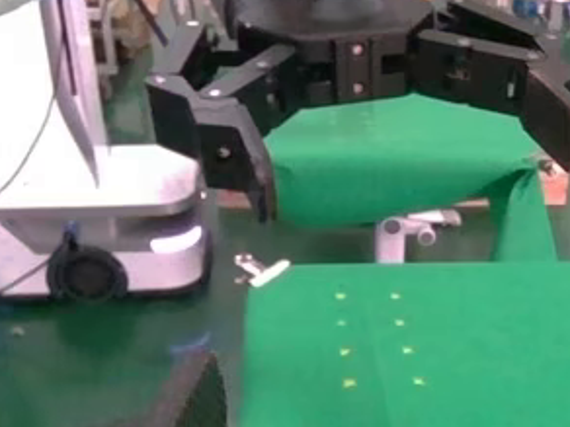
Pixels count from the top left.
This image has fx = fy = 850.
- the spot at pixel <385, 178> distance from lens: 1.5 metres
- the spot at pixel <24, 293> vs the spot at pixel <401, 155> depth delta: 0.7 metres
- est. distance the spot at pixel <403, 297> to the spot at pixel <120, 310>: 1.2 metres
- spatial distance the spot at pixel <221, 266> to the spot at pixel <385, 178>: 0.9 metres
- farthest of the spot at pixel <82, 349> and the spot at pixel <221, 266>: The spot at pixel <221, 266>
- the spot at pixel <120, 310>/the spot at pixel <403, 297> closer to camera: The spot at pixel <403, 297>
